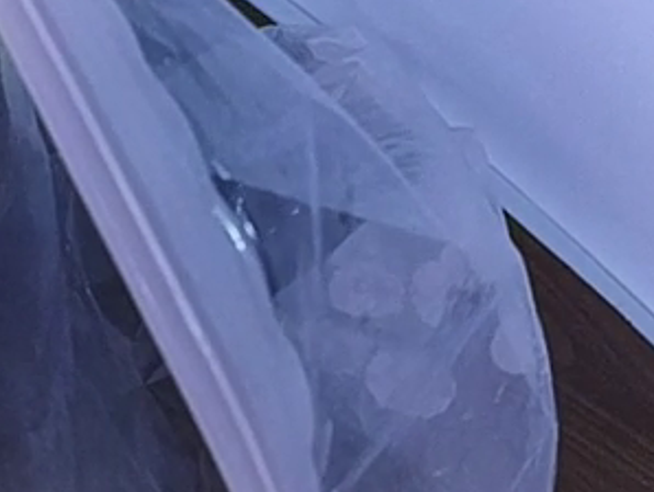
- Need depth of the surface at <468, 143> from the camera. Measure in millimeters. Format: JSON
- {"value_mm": 449}
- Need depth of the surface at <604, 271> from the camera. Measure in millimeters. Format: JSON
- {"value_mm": 486}
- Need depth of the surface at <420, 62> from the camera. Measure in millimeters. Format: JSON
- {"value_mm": 435}
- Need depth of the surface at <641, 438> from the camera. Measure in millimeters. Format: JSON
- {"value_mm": 448}
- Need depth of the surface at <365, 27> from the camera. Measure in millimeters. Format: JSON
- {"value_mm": 429}
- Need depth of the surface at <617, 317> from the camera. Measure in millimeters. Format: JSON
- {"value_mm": 471}
